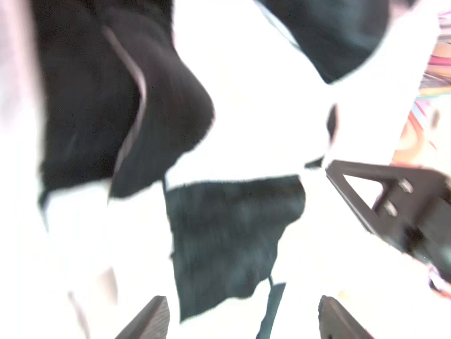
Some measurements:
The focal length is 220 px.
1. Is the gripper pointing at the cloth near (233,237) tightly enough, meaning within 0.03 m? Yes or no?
no
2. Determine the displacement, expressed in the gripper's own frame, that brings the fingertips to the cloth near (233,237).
left: 0.007 m, down: 0.045 m, forward: 0.101 m
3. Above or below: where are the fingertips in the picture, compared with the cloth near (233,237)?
below
